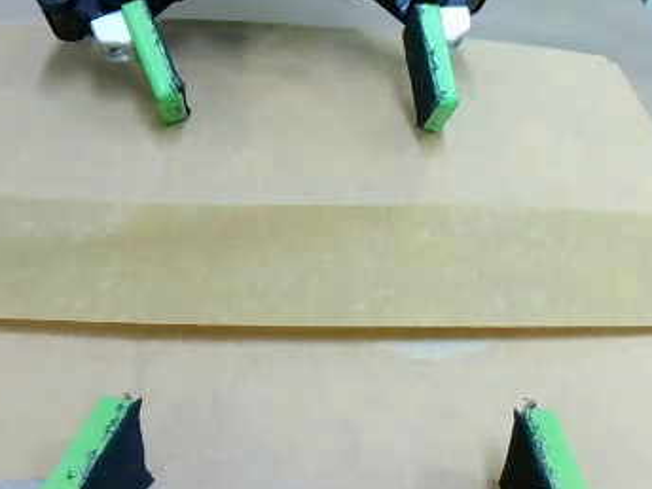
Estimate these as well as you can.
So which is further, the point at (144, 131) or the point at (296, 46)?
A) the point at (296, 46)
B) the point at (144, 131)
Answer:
A
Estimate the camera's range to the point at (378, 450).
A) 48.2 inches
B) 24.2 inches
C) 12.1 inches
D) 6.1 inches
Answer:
D
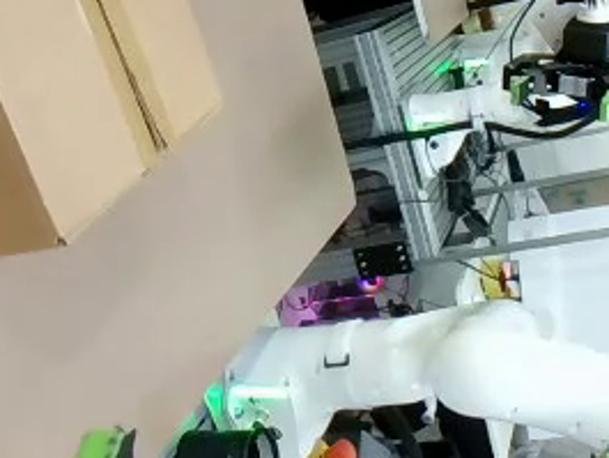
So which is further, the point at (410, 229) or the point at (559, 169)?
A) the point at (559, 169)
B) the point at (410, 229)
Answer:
A
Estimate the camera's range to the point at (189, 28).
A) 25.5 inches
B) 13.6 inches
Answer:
A
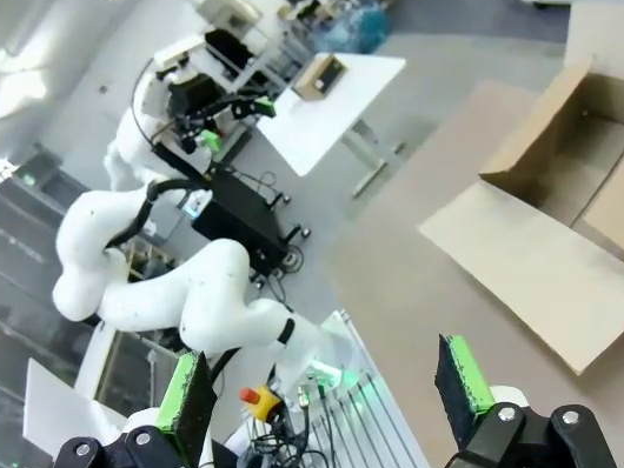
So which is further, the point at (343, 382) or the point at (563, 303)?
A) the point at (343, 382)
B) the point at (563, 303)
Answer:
A
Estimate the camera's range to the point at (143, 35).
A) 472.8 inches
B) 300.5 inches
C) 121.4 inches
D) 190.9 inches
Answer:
D
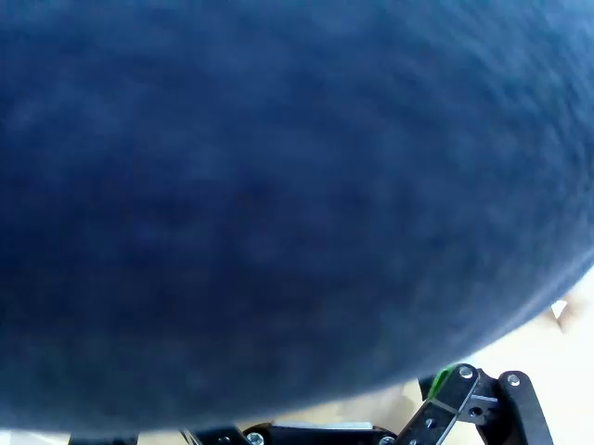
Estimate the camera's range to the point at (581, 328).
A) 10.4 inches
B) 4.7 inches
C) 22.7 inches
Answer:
A
